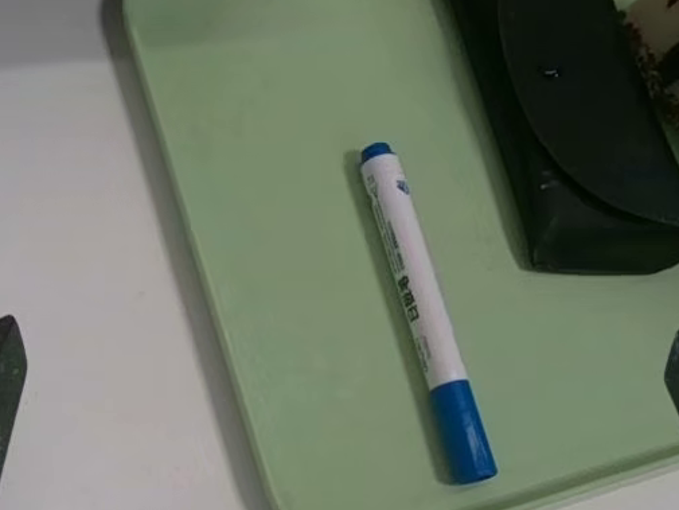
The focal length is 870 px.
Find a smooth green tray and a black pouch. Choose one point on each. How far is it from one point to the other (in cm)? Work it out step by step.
Smooth green tray: at (297, 55), depth: about 38.3 cm
Black pouch: at (590, 163), depth: about 36.4 cm
Offset across the image: about 13.3 cm
Depth offset = 38.3 - 36.4 = 1.9 cm
Total distance = sqrt(offset across the image^2 + depth offset^2) = sqrt(13.3^2 + 1.9^2) = 13.4 cm
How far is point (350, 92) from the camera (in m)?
0.384
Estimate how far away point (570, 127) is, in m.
0.368
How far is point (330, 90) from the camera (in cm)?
38.1
